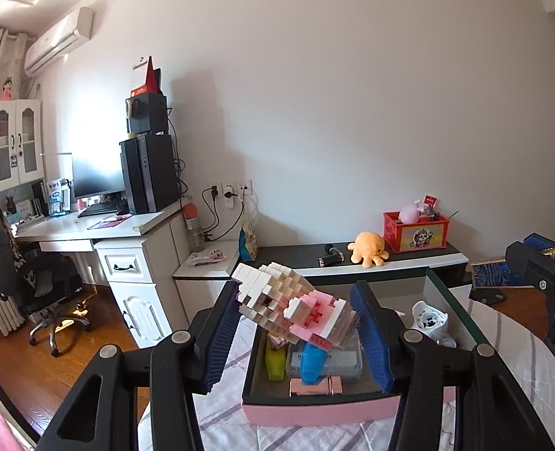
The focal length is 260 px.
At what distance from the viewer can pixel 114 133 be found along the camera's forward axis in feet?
4.02

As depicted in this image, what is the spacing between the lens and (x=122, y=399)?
0.05 m

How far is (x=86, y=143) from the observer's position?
124.6cm

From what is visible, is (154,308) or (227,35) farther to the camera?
(227,35)

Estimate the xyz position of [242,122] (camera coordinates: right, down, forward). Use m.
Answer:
(-0.192, -0.554, 1.312)

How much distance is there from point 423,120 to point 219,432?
1.59m

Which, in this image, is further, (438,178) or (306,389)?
(438,178)

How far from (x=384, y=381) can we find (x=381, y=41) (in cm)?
161.2

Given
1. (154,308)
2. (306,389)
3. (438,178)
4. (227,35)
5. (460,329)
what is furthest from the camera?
(438,178)

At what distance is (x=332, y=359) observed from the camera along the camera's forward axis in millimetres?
266

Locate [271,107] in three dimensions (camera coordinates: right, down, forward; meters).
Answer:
(-0.039, -0.630, 1.278)

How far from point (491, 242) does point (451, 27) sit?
60.57 inches

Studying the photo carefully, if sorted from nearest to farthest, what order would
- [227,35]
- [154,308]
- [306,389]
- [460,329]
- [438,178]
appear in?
[306,389] → [460,329] → [154,308] → [227,35] → [438,178]

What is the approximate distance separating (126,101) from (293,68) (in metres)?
0.89

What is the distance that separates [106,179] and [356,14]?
69.72 inches

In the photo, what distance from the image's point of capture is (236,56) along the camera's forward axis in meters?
1.20

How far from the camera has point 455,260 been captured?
3.513 ft

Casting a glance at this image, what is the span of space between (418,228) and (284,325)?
1.32 m

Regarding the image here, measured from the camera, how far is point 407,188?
1.35 m

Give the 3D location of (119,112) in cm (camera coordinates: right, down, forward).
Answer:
(-104.1, -71.9, 133.0)

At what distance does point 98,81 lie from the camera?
1.27 m

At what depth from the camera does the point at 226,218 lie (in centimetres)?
145.5

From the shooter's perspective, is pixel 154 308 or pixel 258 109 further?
pixel 258 109
